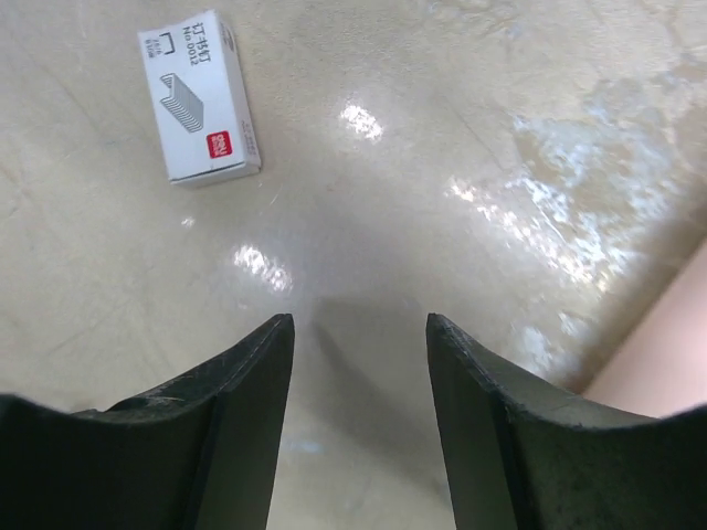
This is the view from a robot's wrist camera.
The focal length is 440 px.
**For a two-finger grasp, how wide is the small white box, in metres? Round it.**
roughly 0.03 m

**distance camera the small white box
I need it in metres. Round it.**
I'd estimate 0.15 m.

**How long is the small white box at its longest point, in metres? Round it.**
Roughly 0.06 m at its longest.

